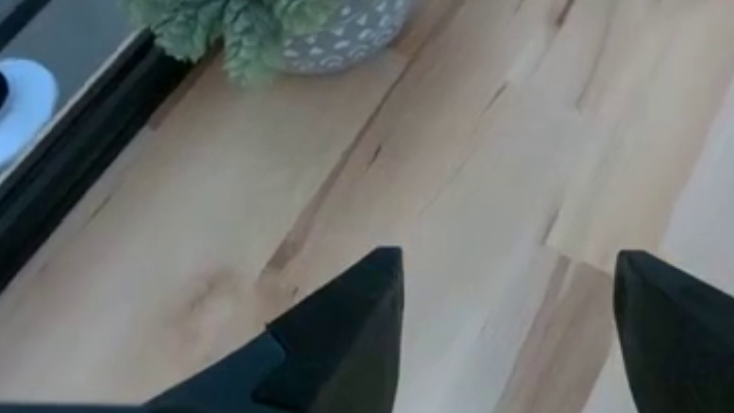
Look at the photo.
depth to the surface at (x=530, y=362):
0.233 m
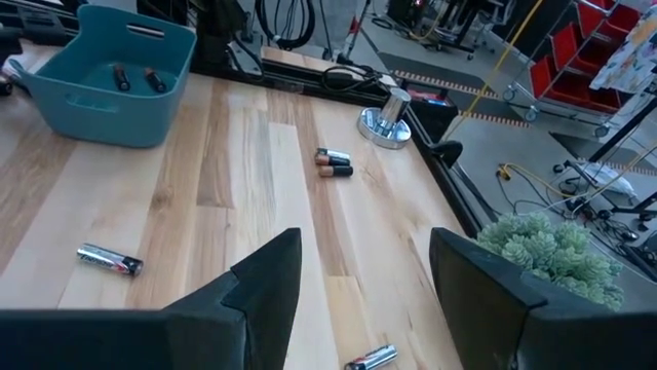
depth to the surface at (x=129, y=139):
0.371 m
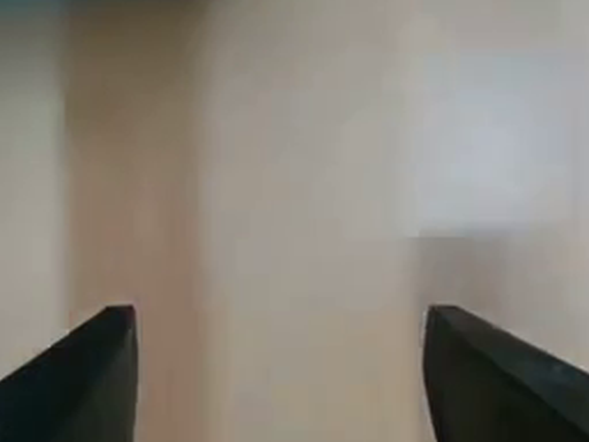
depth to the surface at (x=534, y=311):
0.191 m
